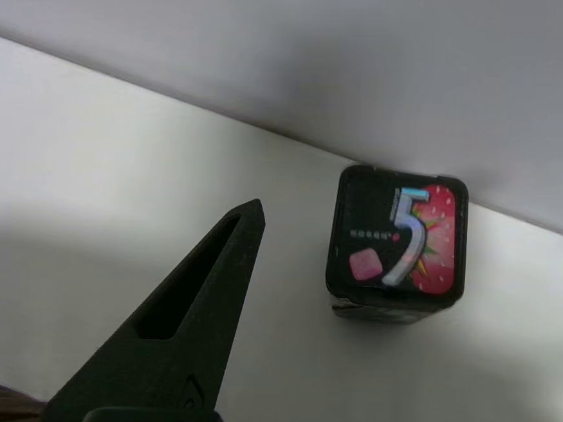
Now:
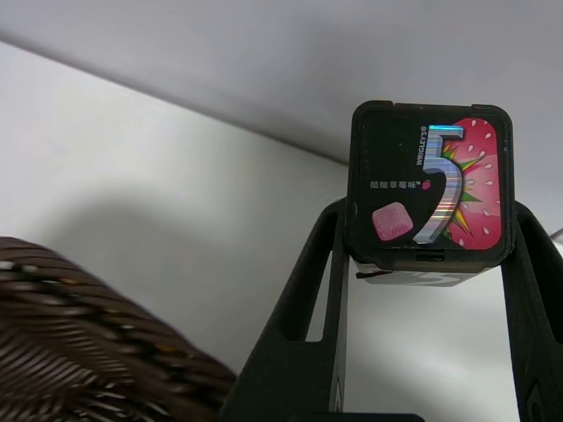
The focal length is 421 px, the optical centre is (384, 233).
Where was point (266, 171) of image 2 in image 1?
[221, 129]
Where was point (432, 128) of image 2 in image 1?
moved
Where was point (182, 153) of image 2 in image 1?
[108, 105]
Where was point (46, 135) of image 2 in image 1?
out of view
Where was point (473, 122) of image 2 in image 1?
moved
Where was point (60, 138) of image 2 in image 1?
out of view
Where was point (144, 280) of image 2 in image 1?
[55, 276]
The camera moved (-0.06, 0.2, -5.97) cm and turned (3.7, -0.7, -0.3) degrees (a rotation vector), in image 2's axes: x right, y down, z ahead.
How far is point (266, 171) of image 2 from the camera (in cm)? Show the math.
Match in image 1: (221, 129)
Lens distortion: small
Corrected for the turn = (221, 129) rotated by (-3.7, 0.7, 0.3) degrees = (230, 157)
Parallax in x = 230 - 266 = -36 px
Pixels from centre = 230 - 384 = -154 px
Depth = (focal length * move right - pixels from centre * move ahead) / parallax = (421 * (-0.06) - (-154) * (-5.97)) / (-36) = (-25.26 - 919.38) / (-36) = -944.64 / (-36) = 26.2 cm
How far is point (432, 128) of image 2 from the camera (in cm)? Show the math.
Match in image 1: it moved, so can't triangulate
Depth by eye ≈ 10.3 cm
